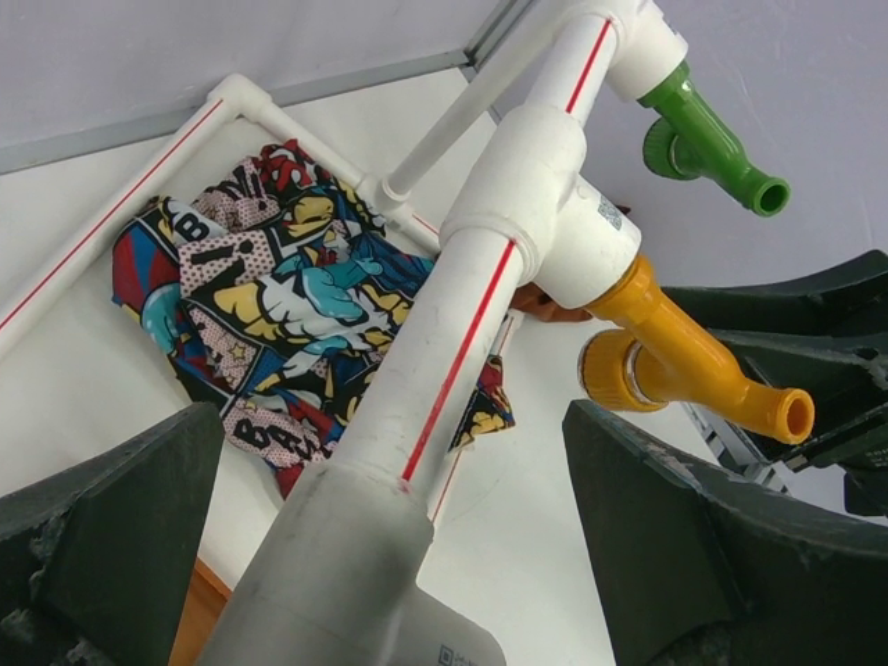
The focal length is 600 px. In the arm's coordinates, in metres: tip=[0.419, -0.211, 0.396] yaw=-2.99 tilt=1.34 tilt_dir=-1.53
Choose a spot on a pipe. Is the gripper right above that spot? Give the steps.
Pipe: pixel (400, 433)
Going straight down, the gripper lands at: (391, 409)
Gap right in the image ~ -0.002 m
Gap up in the image ~ -0.009 m
Image right, in the arm's axes = (cos(yaw), sin(yaw)) = (cos(-2.99), sin(-2.99)) = (-0.989, -0.151)
Image up, in the arm's axes = (-sin(yaw), cos(yaw)) = (0.151, -0.989)
Move = gap right * image right + gap up * image up = -0.002 * (-0.989, -0.151) + (-0.009) * (0.151, -0.989) = (0.001, 0.009) m
New position = tip + move = (0.419, -0.211) + (0.001, 0.009) = (0.420, -0.202) m
Length of the move = sqrt(0.001**2 + 0.009**2) = 0.009 m
Lined up (within 0.02 m)? 0.009 < 0.02, so yes
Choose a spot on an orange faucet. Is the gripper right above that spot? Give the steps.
Orange faucet: pixel (652, 364)
Going straight down, the gripper lands at: (391, 409)
Gap right in the image ~ 0.128 m
Gap up in the image ~ 0.043 m
Image right, in the arm's axes = (cos(yaw), sin(yaw)) = (cos(-2.99), sin(-2.99)) = (-0.989, -0.151)
Image up, in the arm's axes = (-sin(yaw), cos(yaw)) = (0.151, -0.989)
Move = gap right * image right + gap up * image up = 0.128 * (-0.989, -0.151) + 0.043 * (0.151, -0.989) = (-0.120, -0.062) m
New position = tip + move = (0.419, -0.211) + (-0.120, -0.062) = (0.299, -0.273) m
Length of the move = sqrt((-0.120)**2 + (-0.062)**2) = 0.135 m
Lined up (within 0.02 m)? 0.135 >= 0.02, so no
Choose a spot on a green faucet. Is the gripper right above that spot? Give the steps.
Green faucet: pixel (694, 149)
Going straight down, the gripper lands at: (391, 409)
Gap right in the image ~ 0.189 m
Gap up in the image ~ 0.176 m
Image right, in the arm's axes = (cos(yaw), sin(yaw)) = (cos(-2.99), sin(-2.99)) = (-0.989, -0.151)
Image up, in the arm's axes = (-sin(yaw), cos(yaw)) = (0.151, -0.989)
Move = gap right * image right + gap up * image up = 0.189 * (-0.989, -0.151) + 0.176 * (0.151, -0.989) = (-0.160, -0.203) m
New position = tip + move = (0.419, -0.211) + (-0.160, -0.203) = (0.259, -0.414) m
Length of the move = sqrt((-0.160)**2 + (-0.203)**2) = 0.258 m
Lined up (within 0.02 m)? 0.258 >= 0.02, so no
